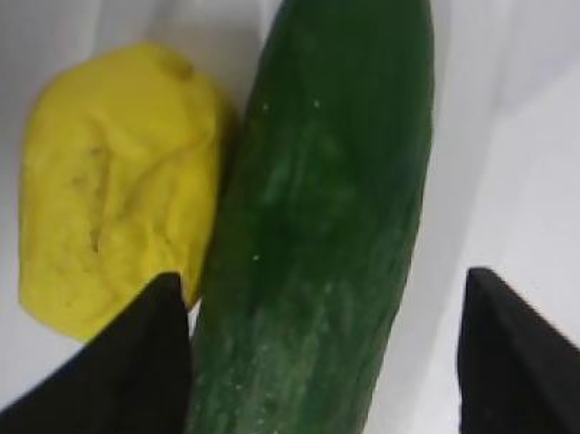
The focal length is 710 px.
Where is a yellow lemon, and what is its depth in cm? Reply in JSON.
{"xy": [130, 129], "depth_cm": 16.4}
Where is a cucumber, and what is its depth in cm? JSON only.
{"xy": [319, 211], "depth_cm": 15.2}
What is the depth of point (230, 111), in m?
0.180
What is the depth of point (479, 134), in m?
0.180
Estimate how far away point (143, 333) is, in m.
0.094
